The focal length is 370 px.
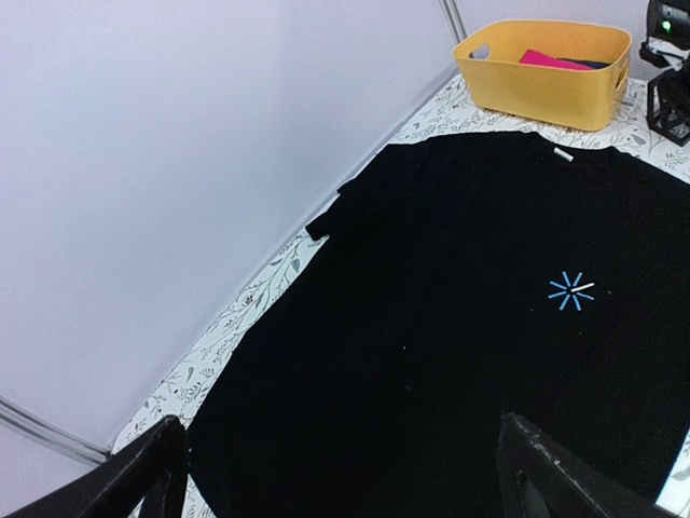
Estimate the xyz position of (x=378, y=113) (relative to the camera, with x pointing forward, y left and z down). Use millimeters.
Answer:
(689, -73, -277)

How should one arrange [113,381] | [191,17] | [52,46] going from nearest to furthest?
[52,46], [191,17], [113,381]

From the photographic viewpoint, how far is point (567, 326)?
1.053 feet

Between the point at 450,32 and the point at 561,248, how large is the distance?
2.152 feet

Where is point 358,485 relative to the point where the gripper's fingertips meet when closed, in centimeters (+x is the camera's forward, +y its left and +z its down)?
(21.9, -1.6, 17.4)

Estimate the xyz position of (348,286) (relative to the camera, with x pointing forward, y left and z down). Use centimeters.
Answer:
(48.8, -0.9, 4.3)

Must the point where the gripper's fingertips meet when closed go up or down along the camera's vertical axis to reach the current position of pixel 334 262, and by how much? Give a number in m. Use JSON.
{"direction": "up", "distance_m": 0.040}

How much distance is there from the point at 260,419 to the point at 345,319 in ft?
0.538

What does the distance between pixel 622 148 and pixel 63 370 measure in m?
0.906

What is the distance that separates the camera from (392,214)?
21.23 inches

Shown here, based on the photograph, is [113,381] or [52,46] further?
[113,381]

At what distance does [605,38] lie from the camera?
45.6cm

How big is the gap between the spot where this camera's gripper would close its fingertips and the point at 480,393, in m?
0.278

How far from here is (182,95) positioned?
452mm

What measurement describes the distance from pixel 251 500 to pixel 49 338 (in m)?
0.365

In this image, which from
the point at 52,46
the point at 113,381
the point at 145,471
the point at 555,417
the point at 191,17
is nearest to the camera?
the point at 145,471

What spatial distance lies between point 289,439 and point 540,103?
1.963 ft

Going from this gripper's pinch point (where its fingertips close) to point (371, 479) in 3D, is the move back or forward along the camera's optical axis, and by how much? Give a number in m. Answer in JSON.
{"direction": "forward", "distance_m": 0.218}

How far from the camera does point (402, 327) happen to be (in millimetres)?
412

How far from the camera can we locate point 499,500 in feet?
0.815

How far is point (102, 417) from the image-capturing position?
1.605 feet

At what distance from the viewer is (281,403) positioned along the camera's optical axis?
0.413 metres

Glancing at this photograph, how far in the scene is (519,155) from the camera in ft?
1.635

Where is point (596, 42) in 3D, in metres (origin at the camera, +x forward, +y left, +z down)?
(0.478, -0.461, -0.383)

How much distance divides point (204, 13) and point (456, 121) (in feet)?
1.552

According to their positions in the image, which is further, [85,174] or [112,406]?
[112,406]

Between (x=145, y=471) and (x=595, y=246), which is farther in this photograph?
(x=595, y=246)
